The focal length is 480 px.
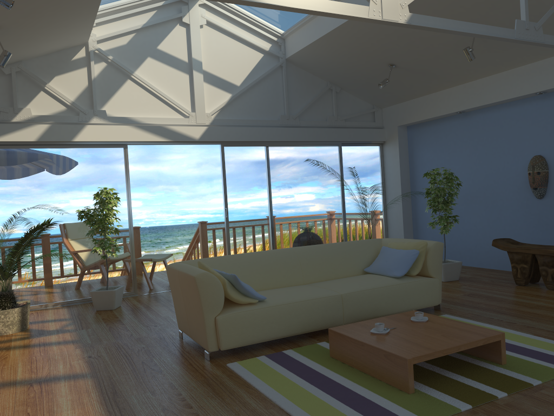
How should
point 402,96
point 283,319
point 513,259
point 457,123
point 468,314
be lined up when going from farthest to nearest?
point 402,96, point 457,123, point 513,259, point 468,314, point 283,319

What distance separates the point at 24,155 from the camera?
572 centimetres

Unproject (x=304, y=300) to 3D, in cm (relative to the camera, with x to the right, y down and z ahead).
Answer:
(22, 73, 378)

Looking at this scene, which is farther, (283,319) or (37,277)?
(37,277)

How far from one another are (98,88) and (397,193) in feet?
15.7

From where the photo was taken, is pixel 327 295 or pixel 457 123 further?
pixel 457 123

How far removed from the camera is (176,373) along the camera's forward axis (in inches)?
128

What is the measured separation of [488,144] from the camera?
6.50 metres

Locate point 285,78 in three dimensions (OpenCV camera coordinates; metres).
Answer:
(0.13, -1.96, 7.25)

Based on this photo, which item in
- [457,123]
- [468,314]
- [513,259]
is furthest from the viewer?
[457,123]

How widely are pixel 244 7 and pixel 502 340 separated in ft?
18.3

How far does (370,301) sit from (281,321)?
0.85 meters

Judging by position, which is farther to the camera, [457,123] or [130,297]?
[457,123]

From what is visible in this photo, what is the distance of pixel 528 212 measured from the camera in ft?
19.8

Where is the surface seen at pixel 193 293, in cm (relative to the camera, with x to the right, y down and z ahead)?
(-61, 63, 352)

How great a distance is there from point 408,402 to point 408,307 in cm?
175

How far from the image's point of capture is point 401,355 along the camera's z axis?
2.72 m

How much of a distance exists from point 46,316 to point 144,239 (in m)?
7.53

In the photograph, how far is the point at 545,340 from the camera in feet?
11.2

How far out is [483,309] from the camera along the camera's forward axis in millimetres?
4438

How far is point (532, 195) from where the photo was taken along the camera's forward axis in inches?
236

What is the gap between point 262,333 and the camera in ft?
11.8

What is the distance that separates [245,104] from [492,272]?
4.11 m
